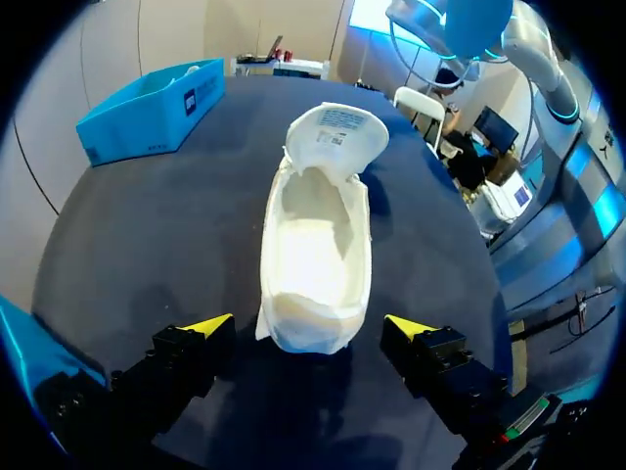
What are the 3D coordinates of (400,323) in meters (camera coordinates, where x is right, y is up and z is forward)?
(0.044, -0.041, 0.089)

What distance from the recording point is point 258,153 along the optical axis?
34.6cm

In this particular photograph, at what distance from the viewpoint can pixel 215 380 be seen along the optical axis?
0.156 metres

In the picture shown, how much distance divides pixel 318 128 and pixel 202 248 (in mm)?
193

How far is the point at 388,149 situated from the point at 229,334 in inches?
19.19

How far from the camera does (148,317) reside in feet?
0.561

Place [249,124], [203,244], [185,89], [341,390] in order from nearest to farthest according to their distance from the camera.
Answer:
[341,390], [203,244], [185,89], [249,124]

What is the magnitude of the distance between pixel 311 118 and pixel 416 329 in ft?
0.454

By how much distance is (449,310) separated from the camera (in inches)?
9.24

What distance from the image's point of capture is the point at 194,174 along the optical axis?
29.5cm

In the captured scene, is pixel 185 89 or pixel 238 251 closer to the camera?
pixel 238 251

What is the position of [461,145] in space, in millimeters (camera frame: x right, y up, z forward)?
(1456, 915, 1460)

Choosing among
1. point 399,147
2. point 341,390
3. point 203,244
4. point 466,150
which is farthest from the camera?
point 466,150

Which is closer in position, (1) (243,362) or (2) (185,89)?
(1) (243,362)

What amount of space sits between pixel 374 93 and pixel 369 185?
726 millimetres

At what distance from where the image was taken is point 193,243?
0.232 meters

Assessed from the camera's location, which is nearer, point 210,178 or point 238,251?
point 238,251

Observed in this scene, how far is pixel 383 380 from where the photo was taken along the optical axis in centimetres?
18.0

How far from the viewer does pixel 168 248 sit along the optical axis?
221 mm

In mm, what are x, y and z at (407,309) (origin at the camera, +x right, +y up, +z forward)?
(121, -88, 229)

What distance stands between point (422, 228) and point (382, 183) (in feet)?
0.356

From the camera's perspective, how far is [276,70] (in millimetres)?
1238

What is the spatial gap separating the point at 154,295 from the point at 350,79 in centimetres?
227.6
